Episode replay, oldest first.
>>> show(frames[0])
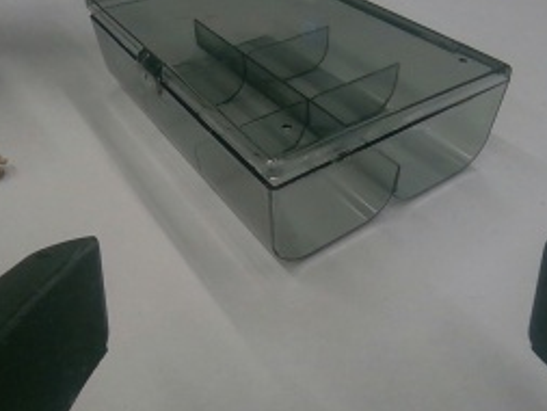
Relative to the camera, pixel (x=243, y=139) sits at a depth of 17 centimetres.
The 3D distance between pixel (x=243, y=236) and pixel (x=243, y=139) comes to 5 centimetres.
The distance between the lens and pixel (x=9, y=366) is 6 centimetres.
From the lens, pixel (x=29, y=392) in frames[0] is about 7 centimetres away.
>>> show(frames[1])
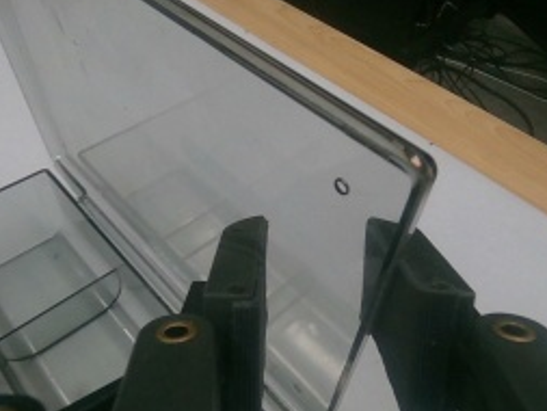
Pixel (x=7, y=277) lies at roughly 24 centimetres from the camera.
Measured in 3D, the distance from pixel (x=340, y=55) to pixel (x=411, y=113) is 10 centimetres.
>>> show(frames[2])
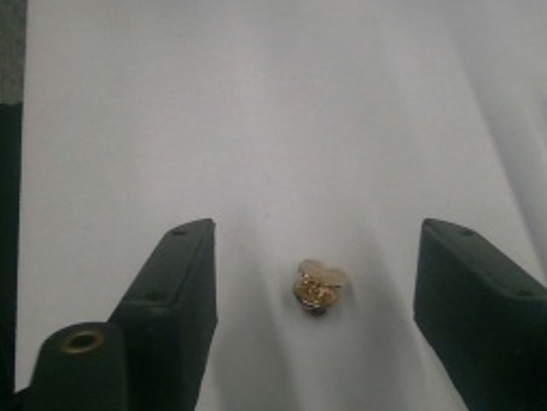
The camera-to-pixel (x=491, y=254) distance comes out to 8 centimetres.
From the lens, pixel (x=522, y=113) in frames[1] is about 162 centimetres away.
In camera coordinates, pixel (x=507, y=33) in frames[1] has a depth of 198 centimetres.
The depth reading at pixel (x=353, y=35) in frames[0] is 27 centimetres.
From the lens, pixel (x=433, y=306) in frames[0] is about 17 centimetres away.
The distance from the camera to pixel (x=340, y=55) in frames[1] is 45 centimetres.
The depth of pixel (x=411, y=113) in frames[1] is 39 centimetres.
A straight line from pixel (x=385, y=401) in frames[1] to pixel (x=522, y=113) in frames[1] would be 167 centimetres long.
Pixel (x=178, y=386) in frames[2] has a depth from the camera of 6 centimetres.
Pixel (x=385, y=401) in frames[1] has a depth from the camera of 21 centimetres.
